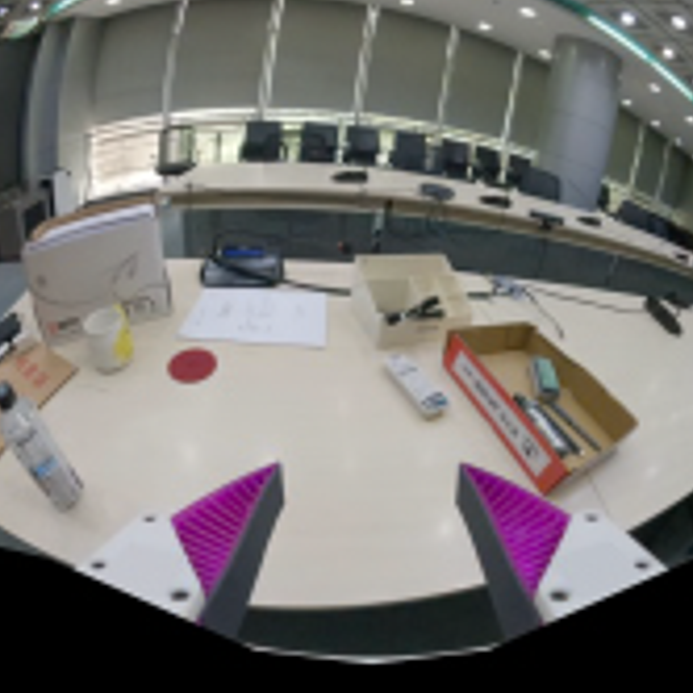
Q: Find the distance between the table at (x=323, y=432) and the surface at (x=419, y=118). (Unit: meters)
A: Approximately 5.654 m.
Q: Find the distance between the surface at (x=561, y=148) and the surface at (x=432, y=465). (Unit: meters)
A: Approximately 4.740 m.
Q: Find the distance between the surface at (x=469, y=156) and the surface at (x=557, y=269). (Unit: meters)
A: Approximately 2.781 m.
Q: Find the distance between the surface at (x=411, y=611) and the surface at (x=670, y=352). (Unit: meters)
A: Approximately 1.237 m.
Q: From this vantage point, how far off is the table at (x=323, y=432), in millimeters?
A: The camera is 527 mm from the table at (x=323, y=432).
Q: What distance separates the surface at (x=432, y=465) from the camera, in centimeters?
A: 49.2 cm, roughly.
